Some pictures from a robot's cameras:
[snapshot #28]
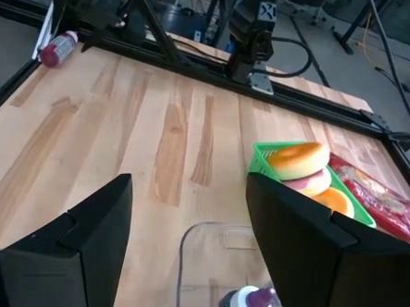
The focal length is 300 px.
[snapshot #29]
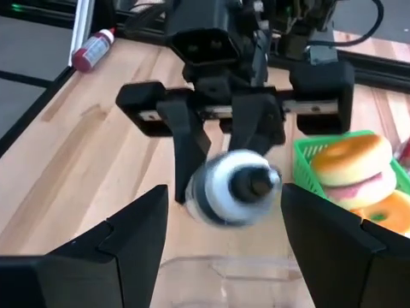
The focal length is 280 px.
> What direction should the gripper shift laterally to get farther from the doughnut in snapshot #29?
Left
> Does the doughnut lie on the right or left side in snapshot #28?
Right
